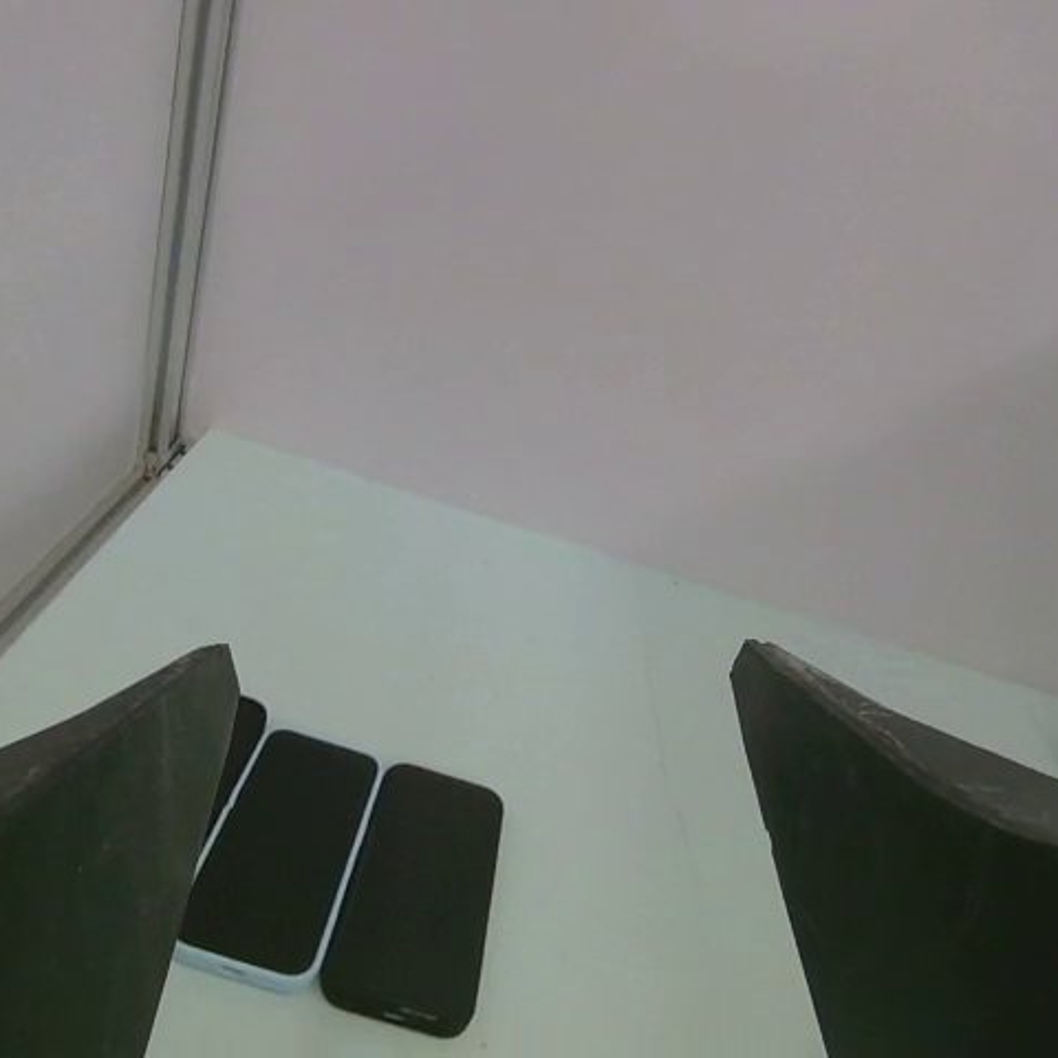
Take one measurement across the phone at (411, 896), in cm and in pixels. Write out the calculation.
True size ≈ 7.5 cm
Endpoints: (351, 879), (486, 919)
Apparent size = √((486 − 351)² + (919 − 879)²) = 141 px
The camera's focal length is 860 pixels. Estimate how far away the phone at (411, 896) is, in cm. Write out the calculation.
Depth = focal length × true size / apparent size = 860 × 7.5 / 141 = 45.7 cm
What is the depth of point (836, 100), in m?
0.618
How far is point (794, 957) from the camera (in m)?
0.501
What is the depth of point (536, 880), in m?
0.495
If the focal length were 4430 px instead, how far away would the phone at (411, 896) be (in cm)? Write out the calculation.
Depth = focal length × true size / apparent size = 4430 × 7.5 / 141 = 235.6 cm
